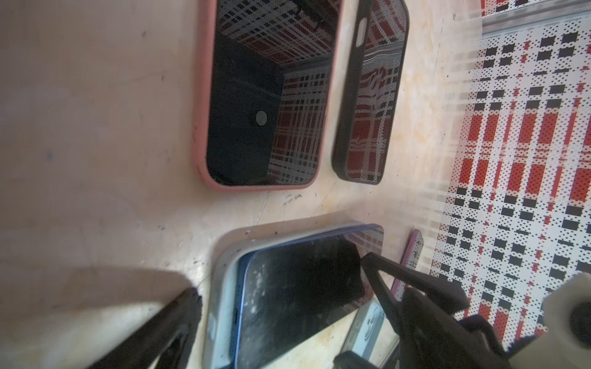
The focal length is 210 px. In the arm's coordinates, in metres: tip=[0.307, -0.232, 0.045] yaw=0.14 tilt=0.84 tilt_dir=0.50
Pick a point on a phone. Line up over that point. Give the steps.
Phone: at (302, 285)
Spot straight below the gripper: (264, 278)
Offset right in the picture ≈ 0.029 m
Offset up in the picture ≈ -0.018 m
Picture right, in the arm's axes = (cos(yaw), sin(yaw)) = (cos(0.14), sin(0.14)) = (0.990, 0.140)
Picture up, in the arm's axes = (-sin(yaw), cos(yaw)) = (-0.140, 0.990)
Move = offset right × picture right + offset up × picture up = 0.029 × (0.990, 0.140) + (-0.018) × (-0.140, 0.990) = (0.031, -0.014) m
New position = tip + move = (0.307, -0.232) + (0.031, -0.014) = (0.338, -0.246) m
Length of the move = √(0.031² + (-0.014)²) = 0.034 m
Lined up before the move (within 0.02 m)? 0.034 ≥ 0.02, so no
